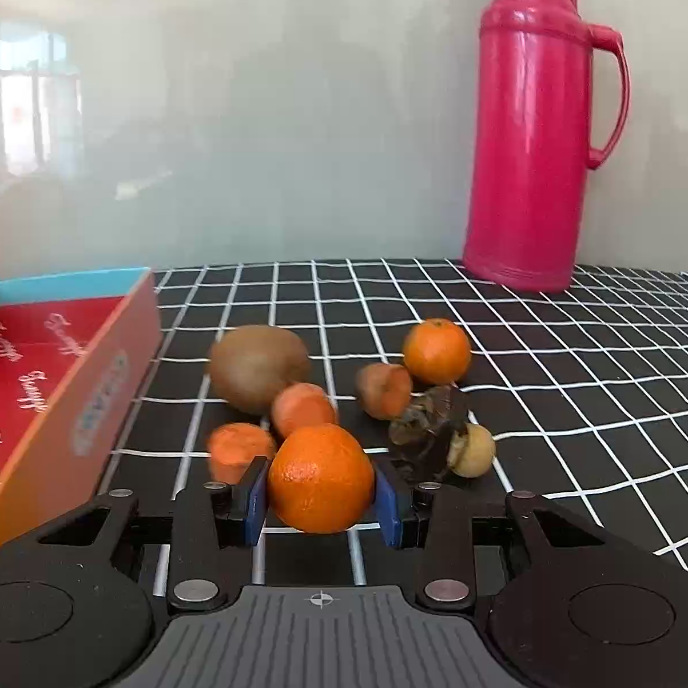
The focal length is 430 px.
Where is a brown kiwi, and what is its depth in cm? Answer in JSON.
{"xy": [258, 367], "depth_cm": 21.0}
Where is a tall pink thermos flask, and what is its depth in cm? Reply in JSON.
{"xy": [545, 135], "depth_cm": 33.0}
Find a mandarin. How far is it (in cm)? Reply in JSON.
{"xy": [320, 478], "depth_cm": 12.0}
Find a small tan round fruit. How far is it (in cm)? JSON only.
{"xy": [473, 456], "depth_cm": 18.1}
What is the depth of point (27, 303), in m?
0.280
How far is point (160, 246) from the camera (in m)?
0.472
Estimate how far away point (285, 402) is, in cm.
20.0
